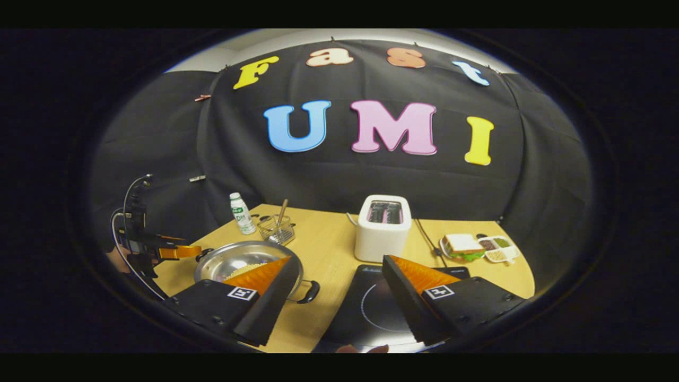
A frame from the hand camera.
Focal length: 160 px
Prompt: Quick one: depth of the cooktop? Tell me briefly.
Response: Roughly 24.1 centimeters from the viewpoint.

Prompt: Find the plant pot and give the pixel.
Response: There isn't a plant pot in this view.

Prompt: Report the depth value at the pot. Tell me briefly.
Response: Depth: 31.7 centimeters.

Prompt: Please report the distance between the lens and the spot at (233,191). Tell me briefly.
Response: Depth: 80.4 centimeters.

